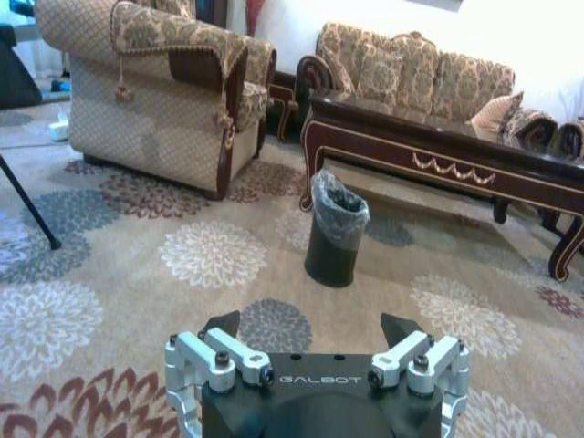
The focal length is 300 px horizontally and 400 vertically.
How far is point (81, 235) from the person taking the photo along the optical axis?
1213 mm

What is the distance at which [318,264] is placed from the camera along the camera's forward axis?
126.4cm

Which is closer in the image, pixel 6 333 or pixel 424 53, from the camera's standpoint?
pixel 6 333

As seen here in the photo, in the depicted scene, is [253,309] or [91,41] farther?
[91,41]

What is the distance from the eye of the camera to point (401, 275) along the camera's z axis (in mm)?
1457

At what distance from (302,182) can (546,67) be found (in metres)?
3.046

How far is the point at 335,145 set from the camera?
1.691 meters

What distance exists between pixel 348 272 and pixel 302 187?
95.4 centimetres

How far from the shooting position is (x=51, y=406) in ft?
2.245

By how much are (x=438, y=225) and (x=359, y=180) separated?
0.735m

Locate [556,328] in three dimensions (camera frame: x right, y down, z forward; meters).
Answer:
(1.187, 0.381, 1.336)

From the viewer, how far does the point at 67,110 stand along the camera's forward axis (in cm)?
244.7

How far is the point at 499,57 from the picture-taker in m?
3.257

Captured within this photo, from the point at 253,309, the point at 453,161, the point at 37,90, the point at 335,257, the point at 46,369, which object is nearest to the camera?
the point at 46,369

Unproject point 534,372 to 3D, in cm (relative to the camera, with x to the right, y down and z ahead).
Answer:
(88.9, 43.5, 109.2)

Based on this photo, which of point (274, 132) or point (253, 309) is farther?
point (274, 132)

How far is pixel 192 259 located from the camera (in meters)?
1.235

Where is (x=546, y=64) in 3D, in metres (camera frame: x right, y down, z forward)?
(2.725, -1.257, 3.210)

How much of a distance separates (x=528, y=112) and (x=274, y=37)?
2637mm

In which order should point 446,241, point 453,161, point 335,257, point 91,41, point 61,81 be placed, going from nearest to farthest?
1. point 335,257
2. point 91,41
3. point 453,161
4. point 446,241
5. point 61,81

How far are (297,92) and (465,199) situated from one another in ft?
5.606

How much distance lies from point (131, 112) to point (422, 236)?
1795mm

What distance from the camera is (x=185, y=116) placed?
1574mm
